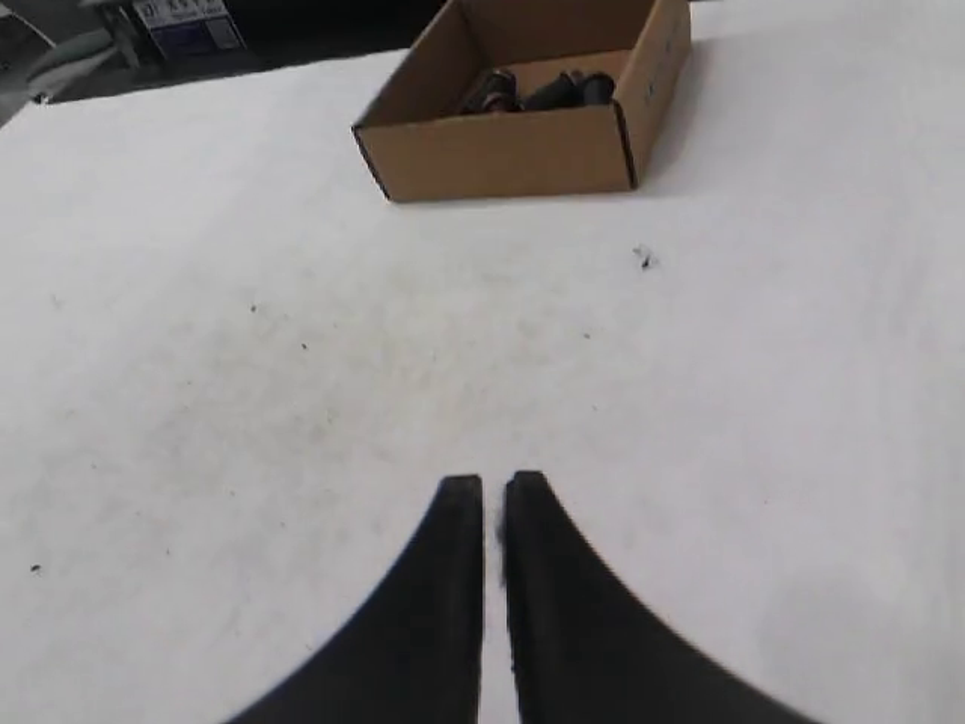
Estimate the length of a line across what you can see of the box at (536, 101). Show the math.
True span ≈ 16.5 cm
Edges: (374, 101), (670, 101)
Span in the image = 670 - 374 = 296 px
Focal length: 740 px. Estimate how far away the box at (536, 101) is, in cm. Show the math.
Distance = focal length × true span / span in the image = 740 × 16.5 / 296 = 41.2 cm
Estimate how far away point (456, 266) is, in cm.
37.7
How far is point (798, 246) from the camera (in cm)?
31.5
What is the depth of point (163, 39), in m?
0.812
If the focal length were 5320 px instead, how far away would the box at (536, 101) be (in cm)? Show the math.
Distance = focal length × true span / span in the image = 5320 × 16.5 / 296 = 296.6 cm
